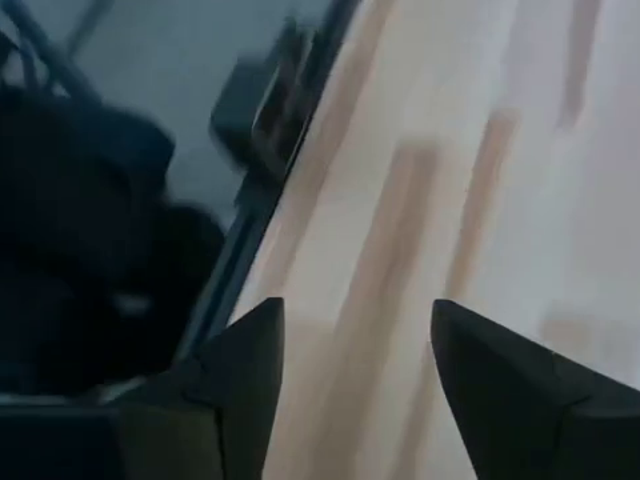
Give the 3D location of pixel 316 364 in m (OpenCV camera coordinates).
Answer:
(-0.002, 0.059, 0.203)

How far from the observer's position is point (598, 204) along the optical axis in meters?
0.205

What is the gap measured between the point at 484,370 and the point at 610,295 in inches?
5.77

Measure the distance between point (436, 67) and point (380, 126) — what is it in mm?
52

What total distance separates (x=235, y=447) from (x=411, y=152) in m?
0.200

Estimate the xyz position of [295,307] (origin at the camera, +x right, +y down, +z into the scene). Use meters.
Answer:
(-0.012, 0.034, 0.217)

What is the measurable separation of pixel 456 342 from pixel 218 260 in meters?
0.167

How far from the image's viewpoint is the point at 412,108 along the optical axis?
0.820 feet

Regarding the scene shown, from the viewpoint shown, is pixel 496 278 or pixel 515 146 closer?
pixel 496 278

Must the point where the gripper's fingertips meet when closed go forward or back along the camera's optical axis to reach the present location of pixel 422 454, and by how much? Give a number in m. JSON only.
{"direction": "forward", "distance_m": 0.070}

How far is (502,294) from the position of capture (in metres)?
0.198

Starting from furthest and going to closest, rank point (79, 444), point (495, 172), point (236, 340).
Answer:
point (495, 172)
point (236, 340)
point (79, 444)

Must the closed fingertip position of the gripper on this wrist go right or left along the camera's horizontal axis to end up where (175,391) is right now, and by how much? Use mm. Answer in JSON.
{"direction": "left", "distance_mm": 31}

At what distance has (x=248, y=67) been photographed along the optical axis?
21.4 cm

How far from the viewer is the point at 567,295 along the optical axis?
0.192 metres

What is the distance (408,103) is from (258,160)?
0.322 ft

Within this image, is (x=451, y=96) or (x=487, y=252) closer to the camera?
(x=487, y=252)

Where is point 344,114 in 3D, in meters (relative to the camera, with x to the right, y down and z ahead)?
(0.015, -0.075, 0.258)

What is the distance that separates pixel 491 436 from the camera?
3.04 inches

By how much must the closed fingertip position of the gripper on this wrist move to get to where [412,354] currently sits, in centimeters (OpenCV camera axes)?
(3.2, 3.2, 8.7)

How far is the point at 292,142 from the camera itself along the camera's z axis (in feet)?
0.776

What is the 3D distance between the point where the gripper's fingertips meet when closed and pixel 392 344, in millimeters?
98

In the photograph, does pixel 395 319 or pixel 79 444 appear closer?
pixel 79 444

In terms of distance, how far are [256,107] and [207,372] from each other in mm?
161

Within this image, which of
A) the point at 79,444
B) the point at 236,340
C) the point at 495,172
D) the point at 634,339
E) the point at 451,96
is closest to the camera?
the point at 79,444

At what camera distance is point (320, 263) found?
22.3cm

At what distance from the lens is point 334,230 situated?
0.229 meters
